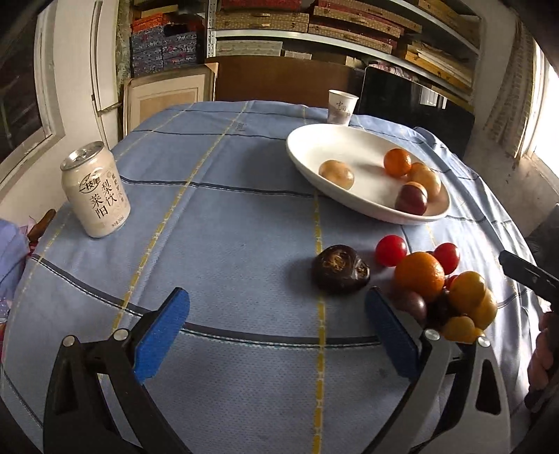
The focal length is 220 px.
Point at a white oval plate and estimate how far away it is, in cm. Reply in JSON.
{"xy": [313, 144], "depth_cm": 32.5}
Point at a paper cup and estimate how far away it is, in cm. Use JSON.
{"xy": [342, 103], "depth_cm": 41.4}
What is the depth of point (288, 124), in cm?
43.4
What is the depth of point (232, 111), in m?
0.474
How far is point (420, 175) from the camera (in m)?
0.253
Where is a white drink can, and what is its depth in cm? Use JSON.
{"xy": [94, 182], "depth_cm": 14.2}
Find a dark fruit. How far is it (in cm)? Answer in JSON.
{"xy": [338, 270], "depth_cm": 16.0}
